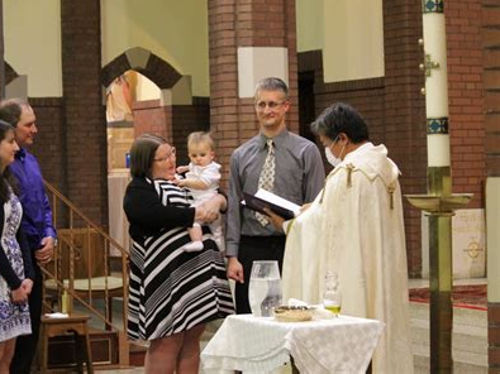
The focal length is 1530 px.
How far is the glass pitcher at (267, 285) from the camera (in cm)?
698.8
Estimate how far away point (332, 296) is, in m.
6.887
